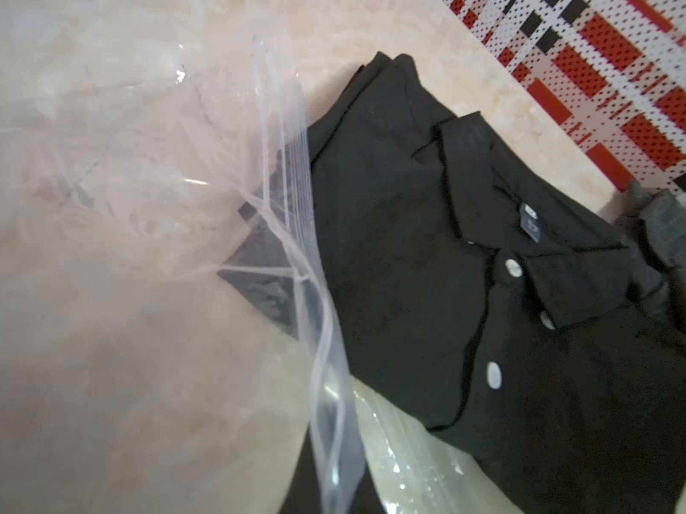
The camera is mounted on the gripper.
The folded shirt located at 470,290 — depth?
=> Around 174 millimeters
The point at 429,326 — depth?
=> Around 156 millimeters
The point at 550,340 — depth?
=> Around 184 millimeters
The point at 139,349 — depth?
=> Around 123 millimeters
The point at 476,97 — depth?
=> Around 307 millimeters
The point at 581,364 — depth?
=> Around 182 millimeters
